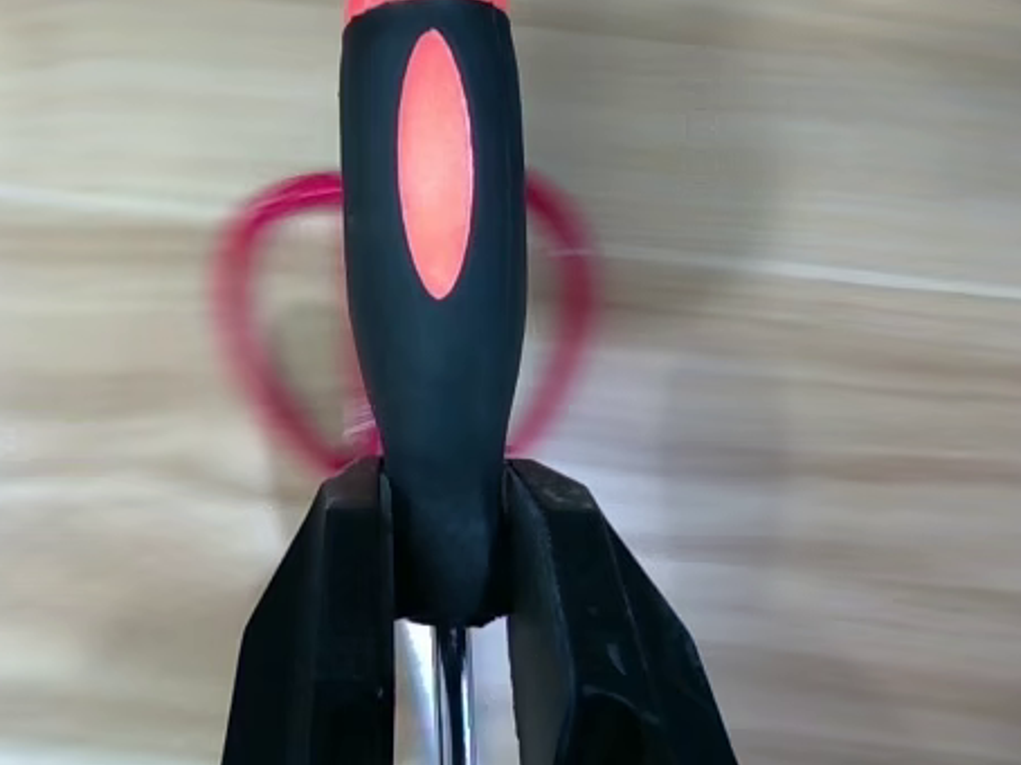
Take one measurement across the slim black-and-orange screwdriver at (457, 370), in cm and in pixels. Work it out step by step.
Real size ≈ 2.0 cm
Edges: (363, 374), (518, 369)
Size in the image = √((518 − 363)² + (374 − 369)²) = 155 px
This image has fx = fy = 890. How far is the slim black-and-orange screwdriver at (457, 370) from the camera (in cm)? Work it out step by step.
Depth = focal length × real size ÷ size in the image = 890 × 2.0 ÷ 155 = 11.5 cm
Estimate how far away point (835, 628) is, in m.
0.218
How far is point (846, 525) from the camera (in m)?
0.224
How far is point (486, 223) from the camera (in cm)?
10.9
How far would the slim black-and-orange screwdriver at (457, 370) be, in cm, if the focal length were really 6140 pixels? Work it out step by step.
Depth = focal length × real size ÷ size in the image = 6140 × 2.0 ÷ 155 = 79.2 cm
